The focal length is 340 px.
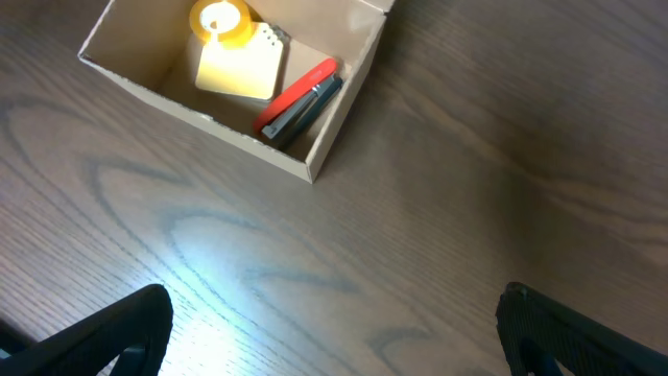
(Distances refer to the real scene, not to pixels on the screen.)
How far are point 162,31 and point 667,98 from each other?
1.710ft

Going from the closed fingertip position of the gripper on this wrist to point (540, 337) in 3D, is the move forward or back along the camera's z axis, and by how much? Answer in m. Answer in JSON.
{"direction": "back", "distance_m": 0.020}

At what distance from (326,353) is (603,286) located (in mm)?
284

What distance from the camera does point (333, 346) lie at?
0.322 meters

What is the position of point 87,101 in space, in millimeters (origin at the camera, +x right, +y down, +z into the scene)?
(-249, -87, 343)

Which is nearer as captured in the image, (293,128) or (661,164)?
(293,128)

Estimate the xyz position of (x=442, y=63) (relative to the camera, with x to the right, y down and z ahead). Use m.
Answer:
(0.118, -0.131, 0.359)

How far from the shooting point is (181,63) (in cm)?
34.8

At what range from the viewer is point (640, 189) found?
34.8 centimetres

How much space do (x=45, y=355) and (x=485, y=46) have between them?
1.363 ft

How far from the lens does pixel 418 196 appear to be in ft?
1.120

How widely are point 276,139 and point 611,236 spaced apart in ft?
1.155

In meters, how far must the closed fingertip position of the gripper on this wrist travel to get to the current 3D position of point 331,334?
0.252

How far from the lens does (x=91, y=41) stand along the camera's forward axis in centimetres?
24.5

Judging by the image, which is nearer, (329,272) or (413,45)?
(329,272)

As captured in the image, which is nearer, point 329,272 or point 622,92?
point 329,272

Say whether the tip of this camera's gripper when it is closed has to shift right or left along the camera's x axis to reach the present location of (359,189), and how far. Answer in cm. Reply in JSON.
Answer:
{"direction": "right", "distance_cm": 2.9}

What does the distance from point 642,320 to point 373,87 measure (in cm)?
35.5

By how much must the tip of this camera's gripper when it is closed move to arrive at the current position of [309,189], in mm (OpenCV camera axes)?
(-21, -32, 244)

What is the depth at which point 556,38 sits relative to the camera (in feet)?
1.203

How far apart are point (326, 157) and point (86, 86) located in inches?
10.13

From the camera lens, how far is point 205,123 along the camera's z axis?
0.921 feet

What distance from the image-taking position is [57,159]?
0.335m

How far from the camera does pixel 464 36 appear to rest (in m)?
0.364

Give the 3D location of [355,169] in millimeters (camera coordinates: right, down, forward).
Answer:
(25, -17, 343)
